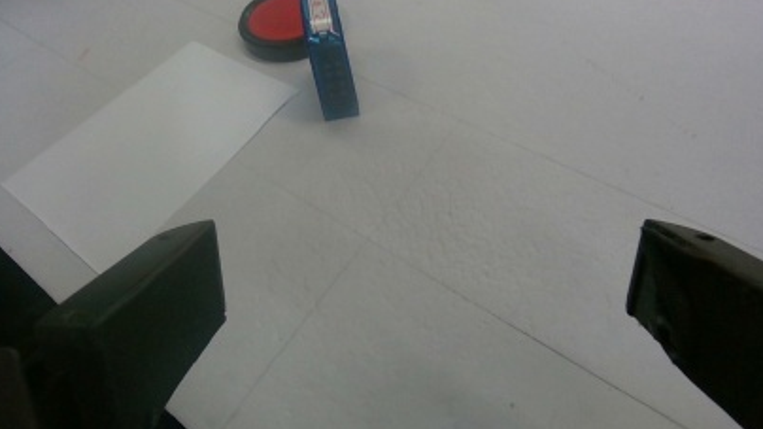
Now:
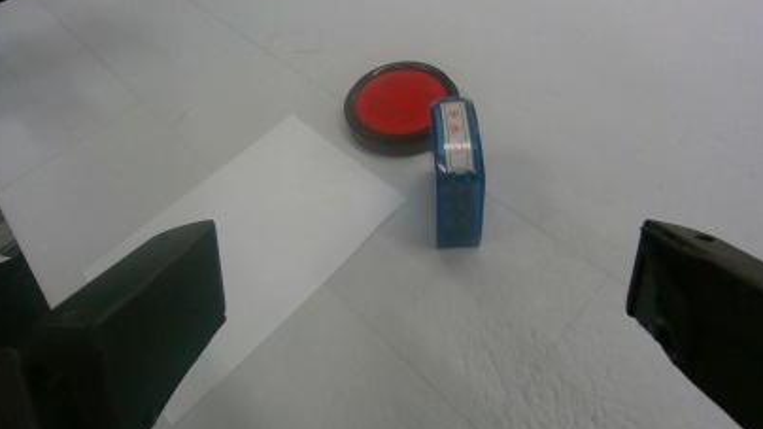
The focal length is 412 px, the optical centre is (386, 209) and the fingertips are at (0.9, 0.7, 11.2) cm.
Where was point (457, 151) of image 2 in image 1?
[321, 25]
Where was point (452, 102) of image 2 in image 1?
out of view
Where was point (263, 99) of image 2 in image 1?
[163, 30]
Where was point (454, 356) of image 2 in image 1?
[341, 191]
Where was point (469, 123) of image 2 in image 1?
[329, 0]
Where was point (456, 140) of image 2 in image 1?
[318, 12]
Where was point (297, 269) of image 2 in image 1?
[206, 152]
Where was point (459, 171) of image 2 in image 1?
[322, 32]
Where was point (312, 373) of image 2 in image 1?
[225, 222]
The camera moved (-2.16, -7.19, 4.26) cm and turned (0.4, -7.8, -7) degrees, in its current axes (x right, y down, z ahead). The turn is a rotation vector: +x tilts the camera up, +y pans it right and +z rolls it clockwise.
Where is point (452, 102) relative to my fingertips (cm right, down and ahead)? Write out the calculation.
Match in image 1: out of view, so can't triangulate
Depth by eye ≈ 18.0 cm
Right of the camera = (x - centre x) × depth / focal length = (452 - 386) × 18.0 / 412 = 2.9 cm
Down from the camera = (y - centre y) × depth / focal length = (102 - 209) × 18.0 / 412 = -4.7 cm
Offset = (right, down, depth) - fingertips = (2.9, -4.7, 18.0) - (0.9, 0.7, 11.2) = (2.0, -5.4, 6.8) cm
Between the fingers? no
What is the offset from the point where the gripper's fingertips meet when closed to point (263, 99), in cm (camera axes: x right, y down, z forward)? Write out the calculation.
Match in image 1: (163, 30)
Lens distortion: small
With the camera's turn undone = (163, 30) rotated by (-0.4, 7.8, 7) degrees = (253, 22)
Shift in y = 22 - 99 = -77 px
Pixels from centre = 22 - 209 = -187 px
Depth = (focal length × move down - pixels from centre × move ahead) / shift = (412 × (-7.19) - (-187) × 4.26) / (-77) = (-2962.28 - (-796.62)) / (-77) = -2165.66 / (-77) = 28.1 cm
Right of the camera = (x - centre x) × depth / focal length = (263 - 386) × 28.1 / 412 = -8.4 cm
Down from the camera = (y - centre y) × depth / focal length = (99 - 209) × 28.1 / 412 = -7.5 cm
Offset = (right, down, depth) - fingertips = (-8.4, -7.5, 28.1) - (0.9, 0.7, 11.2) = (-9.3, -8.2, 16.9) cm
Between the fingers? no
